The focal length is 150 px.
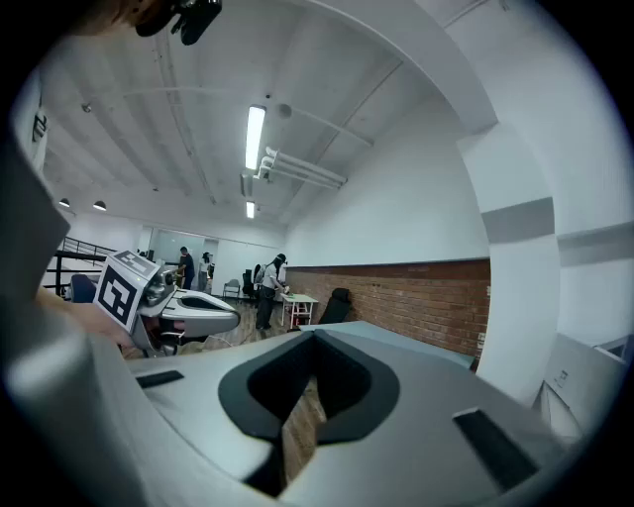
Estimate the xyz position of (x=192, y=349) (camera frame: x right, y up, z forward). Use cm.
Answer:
(-158.9, -126.1, 137.0)

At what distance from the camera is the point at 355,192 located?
1899 millimetres

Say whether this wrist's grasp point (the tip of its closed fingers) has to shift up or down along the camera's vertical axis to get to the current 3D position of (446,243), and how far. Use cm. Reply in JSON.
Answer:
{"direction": "up", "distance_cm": 10.8}

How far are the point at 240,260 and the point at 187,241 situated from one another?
7.732 ft

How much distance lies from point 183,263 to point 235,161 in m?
2.628

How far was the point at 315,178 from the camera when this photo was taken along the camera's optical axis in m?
2.231

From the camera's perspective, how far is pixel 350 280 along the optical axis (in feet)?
6.329

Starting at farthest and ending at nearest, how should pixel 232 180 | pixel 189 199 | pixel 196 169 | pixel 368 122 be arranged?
pixel 189 199
pixel 232 180
pixel 196 169
pixel 368 122

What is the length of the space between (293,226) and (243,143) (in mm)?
2802

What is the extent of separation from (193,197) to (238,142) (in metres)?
3.591

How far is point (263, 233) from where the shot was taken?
16.209 feet

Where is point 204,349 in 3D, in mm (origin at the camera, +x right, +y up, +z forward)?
(-1471, -1292, 1471)

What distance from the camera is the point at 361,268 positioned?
1.780 metres

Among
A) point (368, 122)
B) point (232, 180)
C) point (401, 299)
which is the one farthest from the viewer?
point (232, 180)

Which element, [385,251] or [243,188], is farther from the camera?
[243,188]

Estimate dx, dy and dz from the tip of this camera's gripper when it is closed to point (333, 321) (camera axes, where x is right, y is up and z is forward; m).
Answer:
(0.215, -0.807, 1.604)

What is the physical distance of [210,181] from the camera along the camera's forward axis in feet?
10.297

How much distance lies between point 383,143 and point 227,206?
4.955m

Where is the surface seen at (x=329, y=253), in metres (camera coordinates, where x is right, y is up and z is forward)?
(0.202, -0.044, 2.286)

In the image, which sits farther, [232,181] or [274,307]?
[274,307]

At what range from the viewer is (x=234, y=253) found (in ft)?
14.846

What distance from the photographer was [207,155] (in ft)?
7.356

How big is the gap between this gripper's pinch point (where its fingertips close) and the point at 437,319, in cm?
127.5

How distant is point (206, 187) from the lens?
10.741ft

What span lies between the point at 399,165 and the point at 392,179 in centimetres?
15.7

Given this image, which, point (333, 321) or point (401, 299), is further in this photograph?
point (333, 321)

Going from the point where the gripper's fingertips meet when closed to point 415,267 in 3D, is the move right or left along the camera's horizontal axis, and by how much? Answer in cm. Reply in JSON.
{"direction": "right", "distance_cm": 86.0}
